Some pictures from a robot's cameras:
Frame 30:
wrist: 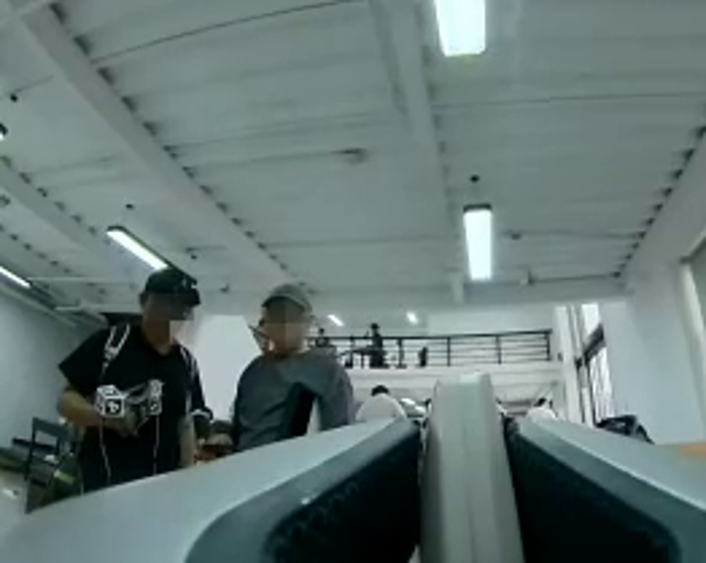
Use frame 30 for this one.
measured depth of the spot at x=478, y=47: 1.47 m
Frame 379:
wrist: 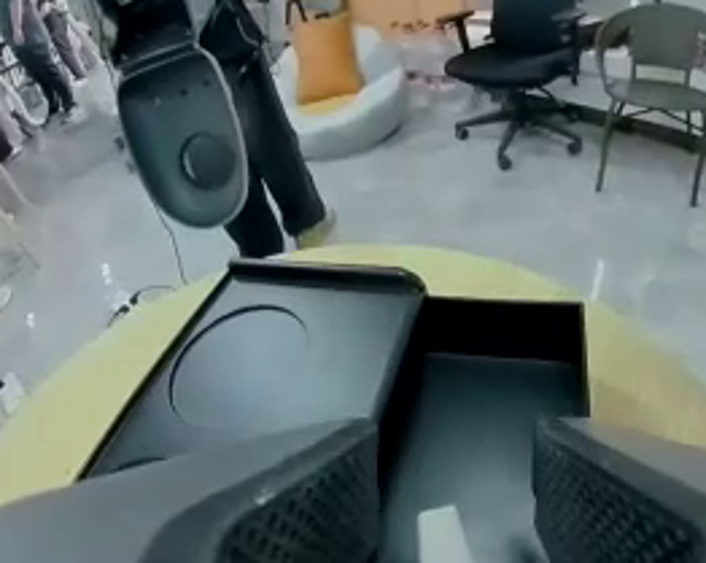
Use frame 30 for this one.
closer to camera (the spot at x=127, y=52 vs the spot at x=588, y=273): the spot at x=127, y=52
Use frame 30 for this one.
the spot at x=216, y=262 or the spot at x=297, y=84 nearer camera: the spot at x=297, y=84
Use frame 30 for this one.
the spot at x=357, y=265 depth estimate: 4.55 m
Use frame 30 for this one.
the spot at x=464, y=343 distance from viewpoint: 4.60 m
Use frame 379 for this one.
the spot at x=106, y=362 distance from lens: 0.38 m
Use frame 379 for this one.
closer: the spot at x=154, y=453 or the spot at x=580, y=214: the spot at x=154, y=453
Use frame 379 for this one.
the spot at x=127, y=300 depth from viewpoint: 1.88 m
